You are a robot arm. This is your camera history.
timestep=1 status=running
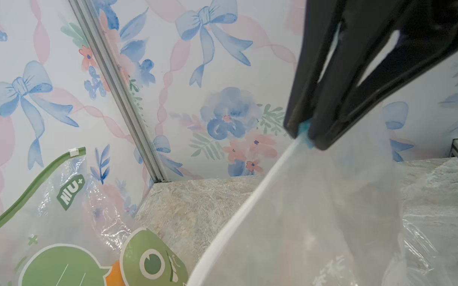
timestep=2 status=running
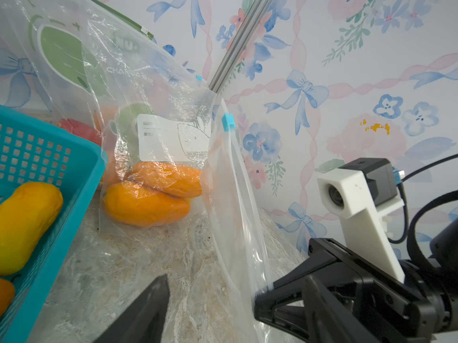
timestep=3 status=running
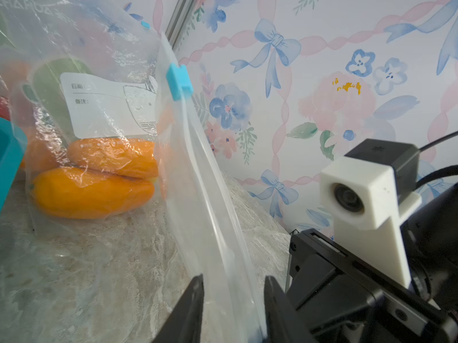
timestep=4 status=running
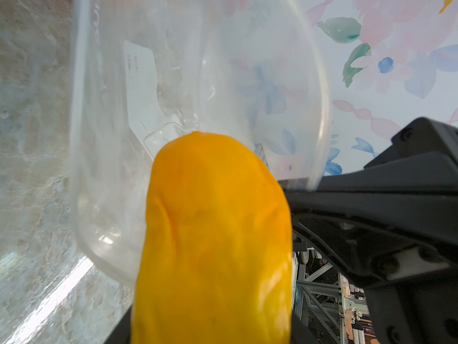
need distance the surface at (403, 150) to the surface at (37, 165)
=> approximately 27 cm
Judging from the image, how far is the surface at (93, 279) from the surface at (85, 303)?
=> approximately 2 cm
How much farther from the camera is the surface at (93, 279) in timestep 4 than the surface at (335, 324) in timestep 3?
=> 10 cm
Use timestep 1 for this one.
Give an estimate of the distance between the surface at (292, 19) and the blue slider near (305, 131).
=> approximately 49 cm
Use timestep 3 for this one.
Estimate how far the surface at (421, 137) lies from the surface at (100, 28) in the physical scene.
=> approximately 72 cm
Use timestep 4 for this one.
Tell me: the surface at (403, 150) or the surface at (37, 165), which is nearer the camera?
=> the surface at (403, 150)
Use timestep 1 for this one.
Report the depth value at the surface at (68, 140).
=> approximately 51 cm
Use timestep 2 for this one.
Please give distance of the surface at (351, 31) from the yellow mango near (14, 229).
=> approximately 79 cm
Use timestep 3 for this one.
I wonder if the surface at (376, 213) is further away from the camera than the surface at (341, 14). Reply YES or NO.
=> NO
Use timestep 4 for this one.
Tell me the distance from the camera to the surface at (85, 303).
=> approximately 20 cm
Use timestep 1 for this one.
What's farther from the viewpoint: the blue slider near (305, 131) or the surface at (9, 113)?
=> the surface at (9, 113)
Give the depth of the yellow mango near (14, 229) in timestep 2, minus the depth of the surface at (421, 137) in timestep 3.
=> -25 cm
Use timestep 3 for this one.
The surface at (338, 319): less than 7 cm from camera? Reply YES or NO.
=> NO
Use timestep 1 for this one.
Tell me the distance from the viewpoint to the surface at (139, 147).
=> approximately 76 cm
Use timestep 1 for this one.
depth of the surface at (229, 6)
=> approximately 56 cm
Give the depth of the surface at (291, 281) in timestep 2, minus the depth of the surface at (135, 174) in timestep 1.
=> -57 cm
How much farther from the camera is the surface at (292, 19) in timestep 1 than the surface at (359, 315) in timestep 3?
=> 45 cm
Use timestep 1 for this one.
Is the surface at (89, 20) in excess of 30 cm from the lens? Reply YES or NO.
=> YES
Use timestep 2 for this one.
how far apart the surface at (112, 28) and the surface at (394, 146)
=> approximately 67 cm
